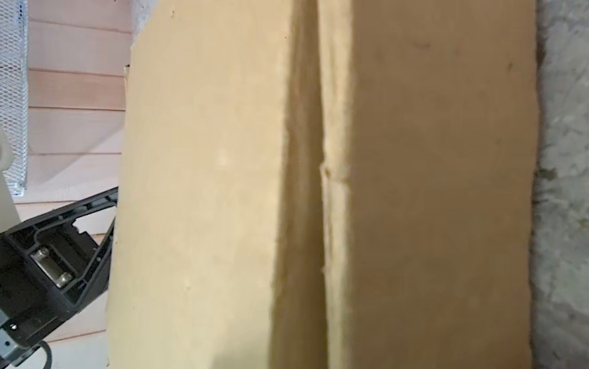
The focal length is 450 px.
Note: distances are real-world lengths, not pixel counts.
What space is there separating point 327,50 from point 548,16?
0.05 m

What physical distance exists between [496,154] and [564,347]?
42 millimetres

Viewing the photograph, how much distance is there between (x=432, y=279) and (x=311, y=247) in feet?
0.07

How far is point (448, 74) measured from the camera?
7.7 cm

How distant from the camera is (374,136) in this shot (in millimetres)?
71

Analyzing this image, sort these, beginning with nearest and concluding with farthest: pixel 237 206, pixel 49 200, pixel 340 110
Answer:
pixel 340 110
pixel 237 206
pixel 49 200

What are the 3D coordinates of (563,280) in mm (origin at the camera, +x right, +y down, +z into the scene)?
(58, 19, 88)

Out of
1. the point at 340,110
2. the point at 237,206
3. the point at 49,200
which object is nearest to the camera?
the point at 340,110

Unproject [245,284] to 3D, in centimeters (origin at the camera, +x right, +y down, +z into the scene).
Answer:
(-0.8, 1.7, 8.5)

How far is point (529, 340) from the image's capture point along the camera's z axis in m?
0.09

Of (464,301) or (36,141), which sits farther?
(36,141)

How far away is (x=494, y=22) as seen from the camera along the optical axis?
8.2cm

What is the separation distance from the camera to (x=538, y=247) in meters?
0.09

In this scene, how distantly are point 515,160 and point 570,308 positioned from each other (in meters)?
0.03

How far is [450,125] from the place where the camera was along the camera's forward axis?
0.256 feet

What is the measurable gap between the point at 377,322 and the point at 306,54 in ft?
0.14

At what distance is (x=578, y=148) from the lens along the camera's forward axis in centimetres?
8.3

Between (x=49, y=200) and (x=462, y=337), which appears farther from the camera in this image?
(x=49, y=200)

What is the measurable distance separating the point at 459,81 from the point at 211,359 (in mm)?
73

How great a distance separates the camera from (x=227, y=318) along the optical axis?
93 mm

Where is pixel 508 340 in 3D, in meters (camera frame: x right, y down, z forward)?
(0.044, 0.030, 0.087)

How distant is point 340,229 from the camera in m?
0.07
